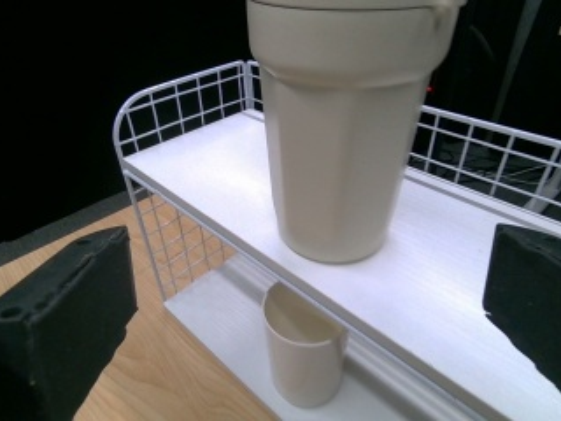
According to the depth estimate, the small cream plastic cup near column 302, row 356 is 28.3 cm from the camera.
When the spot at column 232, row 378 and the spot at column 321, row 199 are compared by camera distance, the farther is the spot at column 232, row 378.
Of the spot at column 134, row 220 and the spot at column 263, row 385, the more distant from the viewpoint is the spot at column 134, row 220.
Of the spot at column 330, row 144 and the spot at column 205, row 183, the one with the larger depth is the spot at column 205, row 183.
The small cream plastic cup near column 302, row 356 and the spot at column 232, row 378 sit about 13.0 cm from each other.
